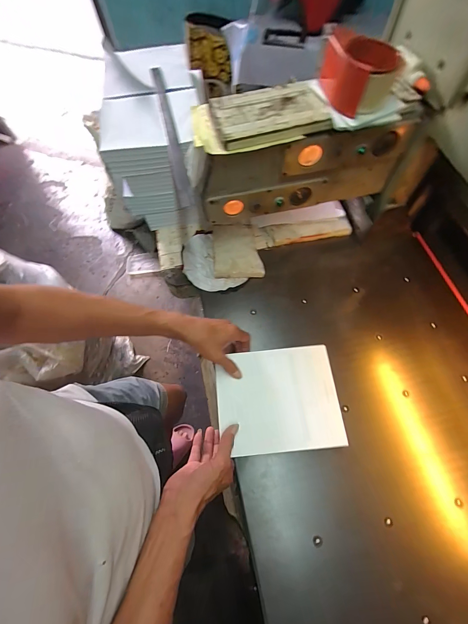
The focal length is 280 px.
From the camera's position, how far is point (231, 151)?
41.9 centimetres

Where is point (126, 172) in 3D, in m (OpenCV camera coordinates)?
(-0.217, -0.282, 0.562)

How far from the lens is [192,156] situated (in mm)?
478

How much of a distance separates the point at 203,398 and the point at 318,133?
4.116ft

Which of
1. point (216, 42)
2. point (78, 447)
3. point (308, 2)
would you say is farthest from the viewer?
point (216, 42)

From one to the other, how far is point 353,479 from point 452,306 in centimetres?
41.3

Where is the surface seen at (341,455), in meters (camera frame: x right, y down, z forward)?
(0.186, 0.248, 0.480)

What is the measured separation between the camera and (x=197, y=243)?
679mm

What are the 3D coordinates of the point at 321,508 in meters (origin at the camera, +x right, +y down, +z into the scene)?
(0.141, 0.315, 0.447)

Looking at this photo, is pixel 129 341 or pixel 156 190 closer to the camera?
pixel 156 190

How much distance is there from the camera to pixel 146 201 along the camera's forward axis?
2.080ft

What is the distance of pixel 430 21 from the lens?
0.423 m

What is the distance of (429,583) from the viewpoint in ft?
1.330

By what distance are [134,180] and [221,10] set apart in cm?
122.4

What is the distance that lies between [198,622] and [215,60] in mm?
2166

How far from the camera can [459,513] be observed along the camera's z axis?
436 millimetres

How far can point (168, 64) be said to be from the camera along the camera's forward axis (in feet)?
2.143

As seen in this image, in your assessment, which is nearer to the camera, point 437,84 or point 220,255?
point 437,84

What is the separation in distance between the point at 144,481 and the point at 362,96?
23.68 inches

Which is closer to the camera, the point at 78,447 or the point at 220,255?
the point at 78,447

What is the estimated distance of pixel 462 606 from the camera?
1.299 feet

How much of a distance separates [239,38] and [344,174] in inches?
32.06

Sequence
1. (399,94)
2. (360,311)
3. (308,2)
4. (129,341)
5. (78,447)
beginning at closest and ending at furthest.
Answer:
(78,447), (399,94), (360,311), (308,2), (129,341)
